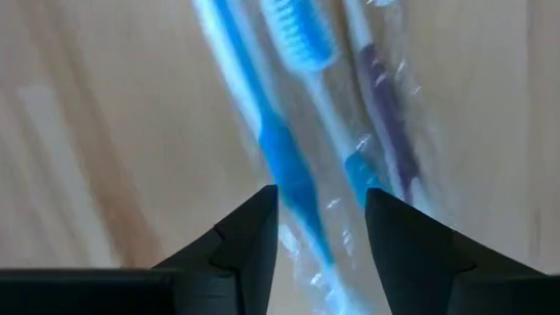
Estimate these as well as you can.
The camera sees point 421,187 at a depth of 13 cm.
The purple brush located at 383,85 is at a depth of 12 cm.
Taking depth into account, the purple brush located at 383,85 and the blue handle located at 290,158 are 4 cm apart.
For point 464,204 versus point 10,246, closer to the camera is point 10,246.
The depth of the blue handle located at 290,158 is 12 cm.
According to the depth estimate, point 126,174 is 12 cm from the camera.
